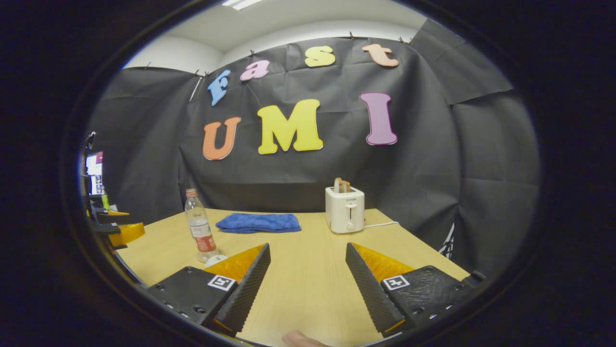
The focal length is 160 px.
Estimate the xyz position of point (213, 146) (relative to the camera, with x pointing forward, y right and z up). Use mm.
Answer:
(829, -564, 291)

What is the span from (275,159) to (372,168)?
48.3 centimetres

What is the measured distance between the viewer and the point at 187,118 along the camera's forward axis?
0.803 metres

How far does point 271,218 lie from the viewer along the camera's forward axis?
27.35 inches

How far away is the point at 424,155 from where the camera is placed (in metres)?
0.610

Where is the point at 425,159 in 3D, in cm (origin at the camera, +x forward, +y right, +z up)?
(61.3, 59.0, 16.1)

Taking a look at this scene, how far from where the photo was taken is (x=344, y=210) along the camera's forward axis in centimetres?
53.2

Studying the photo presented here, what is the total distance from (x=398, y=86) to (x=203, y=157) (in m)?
1.227

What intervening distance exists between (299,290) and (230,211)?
748 millimetres

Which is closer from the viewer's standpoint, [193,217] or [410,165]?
[193,217]

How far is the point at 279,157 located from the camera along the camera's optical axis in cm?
78.4

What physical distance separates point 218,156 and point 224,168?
0.092 meters

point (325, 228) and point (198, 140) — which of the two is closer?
point (325, 228)

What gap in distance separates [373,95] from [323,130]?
342 mm

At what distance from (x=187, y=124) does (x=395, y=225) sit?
141.9cm

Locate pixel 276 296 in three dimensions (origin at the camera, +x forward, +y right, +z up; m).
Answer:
(0.253, -0.060, -0.254)

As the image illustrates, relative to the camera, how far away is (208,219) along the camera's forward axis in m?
0.719

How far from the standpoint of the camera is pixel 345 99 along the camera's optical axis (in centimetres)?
66.2

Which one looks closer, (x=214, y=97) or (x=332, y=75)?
(x=332, y=75)

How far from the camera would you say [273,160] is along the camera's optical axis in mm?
792

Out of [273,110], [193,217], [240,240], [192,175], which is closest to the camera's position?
[193,217]

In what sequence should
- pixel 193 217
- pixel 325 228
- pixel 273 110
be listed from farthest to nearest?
pixel 273 110 > pixel 325 228 > pixel 193 217

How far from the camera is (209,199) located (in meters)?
0.900
